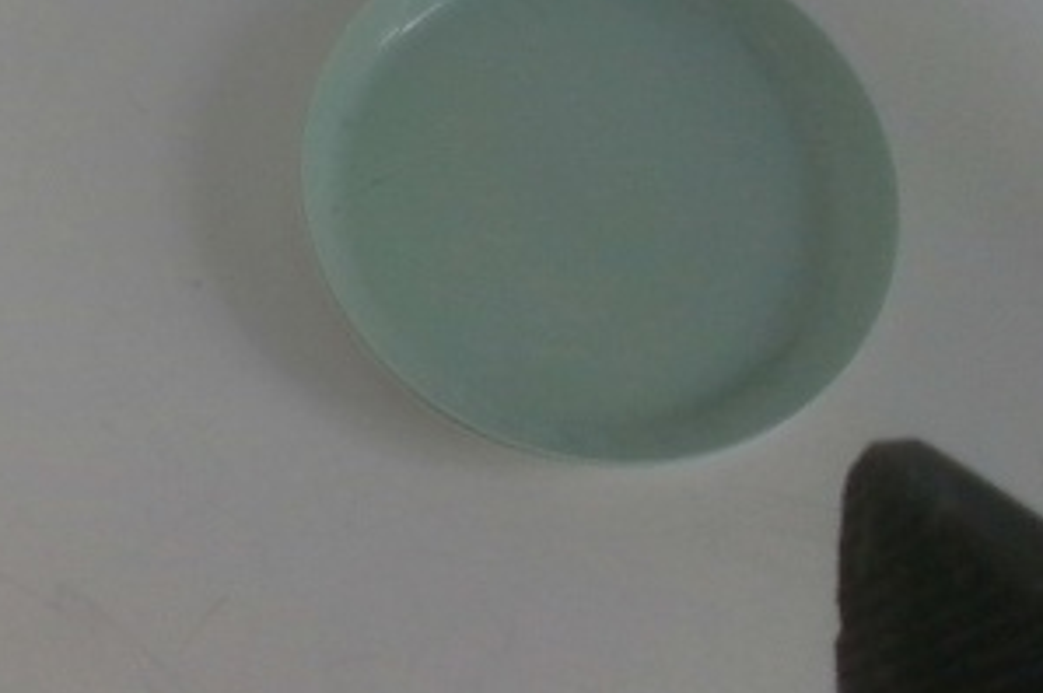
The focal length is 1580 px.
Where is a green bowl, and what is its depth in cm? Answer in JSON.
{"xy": [603, 166], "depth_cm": 53.0}
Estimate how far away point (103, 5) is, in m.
0.547
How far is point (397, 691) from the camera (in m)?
0.444
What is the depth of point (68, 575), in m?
0.455
